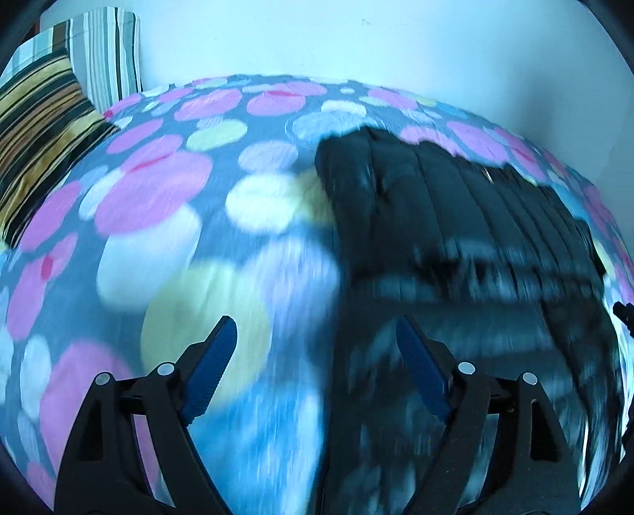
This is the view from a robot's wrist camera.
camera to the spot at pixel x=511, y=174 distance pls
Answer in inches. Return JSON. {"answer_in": 11.1}
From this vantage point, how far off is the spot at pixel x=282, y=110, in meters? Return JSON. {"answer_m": 0.379}
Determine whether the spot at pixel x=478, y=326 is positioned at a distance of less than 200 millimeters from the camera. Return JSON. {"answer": true}
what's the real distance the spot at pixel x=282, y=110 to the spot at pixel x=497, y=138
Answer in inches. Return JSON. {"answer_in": 19.9}
